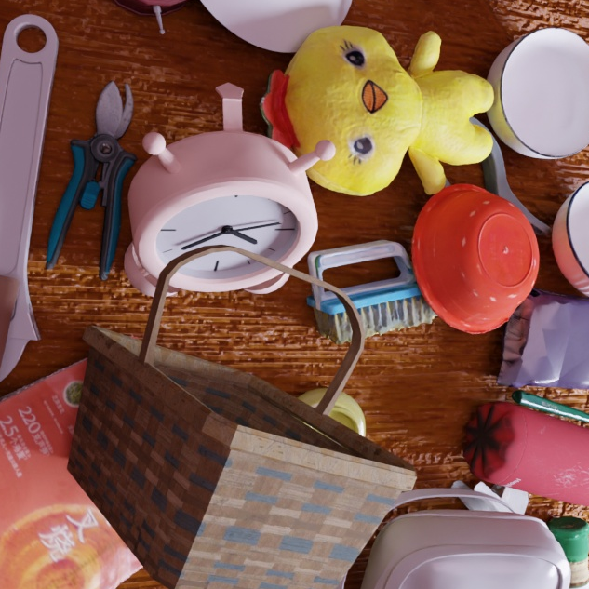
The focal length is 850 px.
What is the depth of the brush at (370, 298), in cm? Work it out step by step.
Opposite edges: (306, 302), (414, 277)
Real size parallel to the image plane ≈ 9.4 cm
Size in pixels = √((414 − 306)² + (302 − 277)²) = 111 px
Depth = focal length × real size / size in pixels = 850 × 9.4 / 111 = 72.0 cm
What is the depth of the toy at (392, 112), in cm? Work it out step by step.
Opposite edges: (261, 101), (494, 101)
Real size parallel to the image plane ≈ 18.8 cm
Size in pixels = 494 − 261 = 233 px
Depth = focal length × real size / size in pixels = 850 × 18.8 / 233 = 68.6 cm
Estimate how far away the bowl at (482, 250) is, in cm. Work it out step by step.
Opposite edges: (473, 184), (473, 333)
Real size parallel to the image plane ≈ 12.6 cm
Size in pixels = 333 − 184 = 149 px
Depth = focal length × real size / size in pixels = 850 × 12.6 / 149 = 71.9 cm
